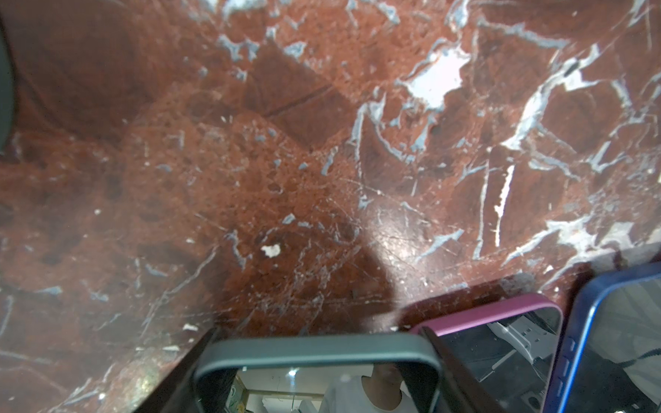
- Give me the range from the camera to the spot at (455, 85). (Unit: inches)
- ~3.3 in.
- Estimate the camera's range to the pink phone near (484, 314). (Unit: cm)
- ~10.7 cm.
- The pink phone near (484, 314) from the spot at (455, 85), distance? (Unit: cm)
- ~8.6 cm.
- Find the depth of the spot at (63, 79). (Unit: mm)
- ~63 mm.
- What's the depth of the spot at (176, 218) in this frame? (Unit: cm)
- ~7.9 cm.
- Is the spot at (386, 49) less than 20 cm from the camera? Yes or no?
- Yes.
